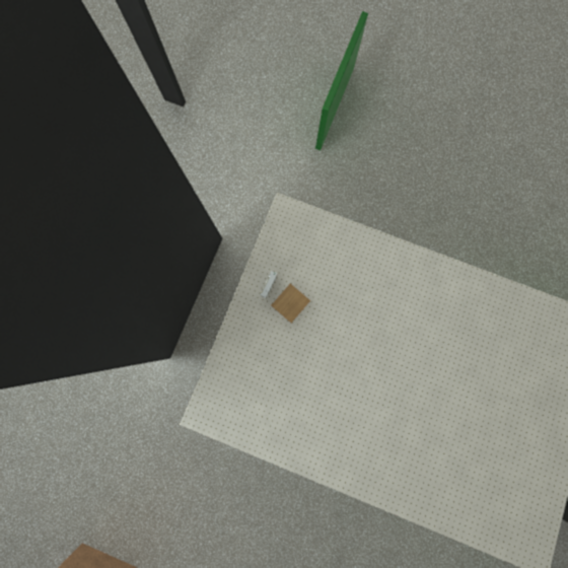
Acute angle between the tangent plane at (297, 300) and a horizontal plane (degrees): 1
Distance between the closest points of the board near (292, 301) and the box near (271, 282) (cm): 2.3
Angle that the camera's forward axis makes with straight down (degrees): 9
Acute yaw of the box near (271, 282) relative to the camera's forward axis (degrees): 24
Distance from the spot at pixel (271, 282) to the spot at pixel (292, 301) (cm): 8.0
